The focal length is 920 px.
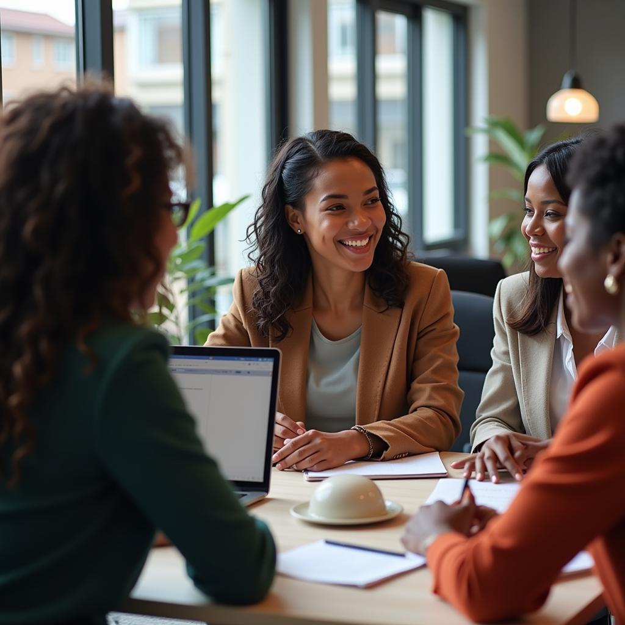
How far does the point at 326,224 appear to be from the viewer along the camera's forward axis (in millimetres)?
2217

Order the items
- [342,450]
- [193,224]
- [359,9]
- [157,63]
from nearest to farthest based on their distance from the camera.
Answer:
[342,450]
[193,224]
[359,9]
[157,63]

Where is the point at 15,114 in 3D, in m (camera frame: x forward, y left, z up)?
(1.04, 0.34, 0.23)

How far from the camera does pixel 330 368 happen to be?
7.16 feet

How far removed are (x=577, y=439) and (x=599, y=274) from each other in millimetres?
202

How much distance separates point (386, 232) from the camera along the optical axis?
2.28 m

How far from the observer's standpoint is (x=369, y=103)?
5.36m

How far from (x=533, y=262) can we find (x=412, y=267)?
289 mm

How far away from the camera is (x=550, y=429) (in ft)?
6.63

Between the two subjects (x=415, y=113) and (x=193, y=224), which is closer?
(x=193, y=224)

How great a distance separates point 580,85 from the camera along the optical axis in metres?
5.43

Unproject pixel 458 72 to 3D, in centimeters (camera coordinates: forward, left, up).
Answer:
(645, -103, 168)

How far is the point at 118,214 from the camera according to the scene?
3.27 ft

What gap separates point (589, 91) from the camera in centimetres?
675

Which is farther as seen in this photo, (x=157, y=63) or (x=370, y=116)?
(x=157, y=63)

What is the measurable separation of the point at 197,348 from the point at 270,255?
0.75 meters

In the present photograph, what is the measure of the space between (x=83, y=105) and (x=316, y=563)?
69 cm

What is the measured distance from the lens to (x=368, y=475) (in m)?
1.75

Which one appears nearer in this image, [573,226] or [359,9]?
[573,226]

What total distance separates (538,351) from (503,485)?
1.72 ft

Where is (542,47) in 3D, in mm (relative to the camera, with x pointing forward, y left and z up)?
(6906, -1729, 1991)

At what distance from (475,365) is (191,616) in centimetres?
159

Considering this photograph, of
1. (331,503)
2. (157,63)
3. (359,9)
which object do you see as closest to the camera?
(331,503)
